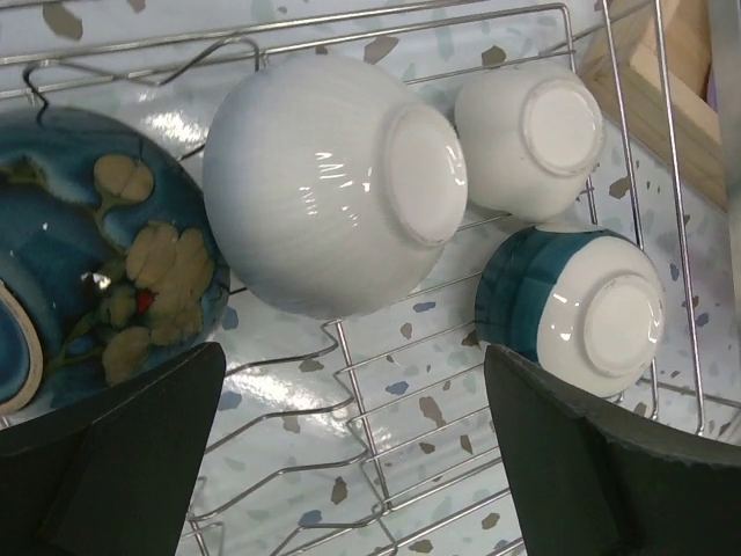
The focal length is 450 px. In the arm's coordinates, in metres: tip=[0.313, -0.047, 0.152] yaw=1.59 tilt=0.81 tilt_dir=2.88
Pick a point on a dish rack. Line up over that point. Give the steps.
Dish rack: pixel (204, 533)
Spot straight below the gripper: (299, 305)
Gap right in the picture ≈ -0.060 m
Gap up in the picture ≈ -0.141 m
Picture right, in the arm's axes = (cos(yaw), sin(yaw)) = (cos(1.59), sin(1.59)) = (-0.019, 1.000)
Picture up, in the arm's axes = (-sin(yaw), cos(yaw)) = (-1.000, -0.019)
Move = gap right × picture right + gap up × picture up = -0.060 × (-0.019, 1.000) + (-0.141) × (-1.000, -0.019) = (0.142, -0.057) m
New position = tip + move = (0.313, -0.047) + (0.142, -0.057) = (0.455, -0.104) m
Distance to move = √(0.142² + (-0.057)²) = 0.153 m
Lined up before moving (within 0.02 m)? 0.153 ≥ 0.02, so no
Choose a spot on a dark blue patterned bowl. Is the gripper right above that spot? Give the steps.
Dark blue patterned bowl: pixel (114, 272)
Spot straight below the gripper: (299, 305)
Gap right in the picture ≈ -0.073 m
Gap up in the picture ≈ 0.026 m
Picture right, in the arm's axes = (cos(yaw), sin(yaw)) = (cos(1.59), sin(1.59)) = (-0.019, 1.000)
Picture up, in the arm's axes = (-sin(yaw), cos(yaw)) = (-1.000, -0.019)
Move = gap right × picture right + gap up × picture up = -0.073 × (-0.019, 1.000) + 0.026 × (-1.000, -0.019) = (-0.025, -0.073) m
New position = tip + move = (0.313, -0.047) + (-0.025, -0.073) = (0.288, -0.120) m
Distance to move = √((-0.025)² + (-0.073)²) = 0.077 m
Lined up (within 0.02 m)? 0.077 ≥ 0.02, so no
